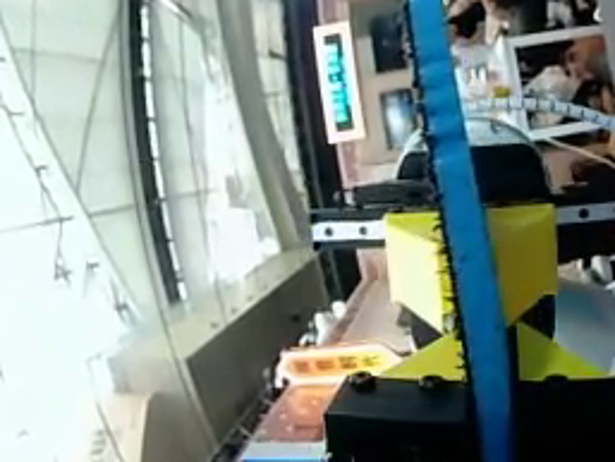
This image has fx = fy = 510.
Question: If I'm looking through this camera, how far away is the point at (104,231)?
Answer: 5.62 m

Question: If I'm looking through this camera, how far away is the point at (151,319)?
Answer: 5.93 m

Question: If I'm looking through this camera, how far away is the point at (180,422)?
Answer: 5.43 m

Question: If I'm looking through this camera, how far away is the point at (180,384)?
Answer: 5.68 m

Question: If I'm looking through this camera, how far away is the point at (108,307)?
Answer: 5.44 m

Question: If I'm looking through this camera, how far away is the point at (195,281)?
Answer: 6.83 m

